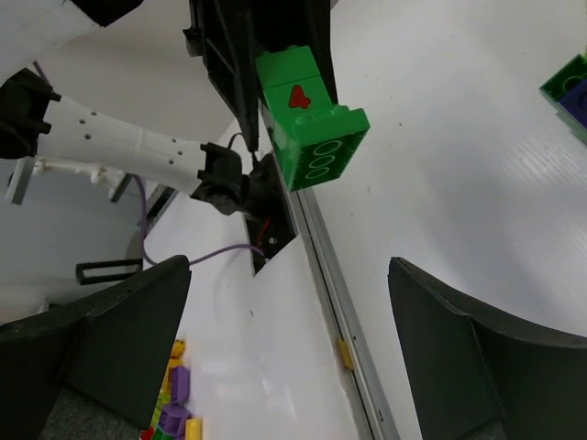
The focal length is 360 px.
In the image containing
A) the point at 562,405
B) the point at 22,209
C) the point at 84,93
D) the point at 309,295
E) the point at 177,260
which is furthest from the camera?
the point at 22,209

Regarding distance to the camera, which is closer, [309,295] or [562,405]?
[562,405]

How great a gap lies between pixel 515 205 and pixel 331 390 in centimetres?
28.4

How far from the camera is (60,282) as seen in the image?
255.4 centimetres

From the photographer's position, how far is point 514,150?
34.5 cm

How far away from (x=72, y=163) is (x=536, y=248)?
1.536m

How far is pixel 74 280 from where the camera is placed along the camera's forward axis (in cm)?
260.6

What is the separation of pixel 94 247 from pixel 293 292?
2.609 meters

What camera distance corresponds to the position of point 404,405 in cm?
35.6

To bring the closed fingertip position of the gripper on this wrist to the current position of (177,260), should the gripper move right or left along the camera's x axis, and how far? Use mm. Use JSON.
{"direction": "left", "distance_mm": 41}

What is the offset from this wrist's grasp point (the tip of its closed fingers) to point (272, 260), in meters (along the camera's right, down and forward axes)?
(-0.040, 0.050, 0.426)

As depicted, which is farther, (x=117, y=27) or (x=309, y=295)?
(x=117, y=27)

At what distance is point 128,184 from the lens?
4.734ft

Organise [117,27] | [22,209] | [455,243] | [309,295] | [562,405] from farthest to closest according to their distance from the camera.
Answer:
[22,209] > [117,27] > [309,295] > [455,243] > [562,405]

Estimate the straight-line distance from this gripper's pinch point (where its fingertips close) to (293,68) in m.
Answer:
0.104

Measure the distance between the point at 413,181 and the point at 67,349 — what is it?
1.311 feet

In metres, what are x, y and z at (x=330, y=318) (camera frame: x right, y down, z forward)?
(0.037, 0.129, 0.459)

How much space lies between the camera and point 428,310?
10.0cm

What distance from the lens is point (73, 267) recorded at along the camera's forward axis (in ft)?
8.480

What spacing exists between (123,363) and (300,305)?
0.418 metres

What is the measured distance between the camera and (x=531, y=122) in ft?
1.114

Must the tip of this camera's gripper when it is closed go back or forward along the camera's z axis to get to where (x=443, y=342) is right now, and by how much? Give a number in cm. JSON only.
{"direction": "back", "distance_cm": 5.9}

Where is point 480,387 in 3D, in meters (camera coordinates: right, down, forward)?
(0.036, 0.034, 0.071)

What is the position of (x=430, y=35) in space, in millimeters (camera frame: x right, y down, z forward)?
(168, -237, 464)

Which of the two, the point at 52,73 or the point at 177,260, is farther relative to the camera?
the point at 52,73

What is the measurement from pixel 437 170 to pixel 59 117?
43.6cm

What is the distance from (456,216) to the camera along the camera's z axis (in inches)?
14.59
